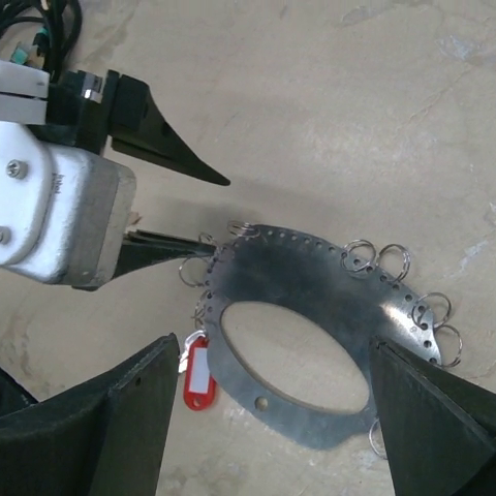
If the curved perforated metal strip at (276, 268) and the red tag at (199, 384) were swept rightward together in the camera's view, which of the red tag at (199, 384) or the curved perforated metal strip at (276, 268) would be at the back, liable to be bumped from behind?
the red tag
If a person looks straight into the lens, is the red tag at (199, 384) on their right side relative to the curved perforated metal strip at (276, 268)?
yes
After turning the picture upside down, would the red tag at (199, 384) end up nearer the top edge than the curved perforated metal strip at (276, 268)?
yes
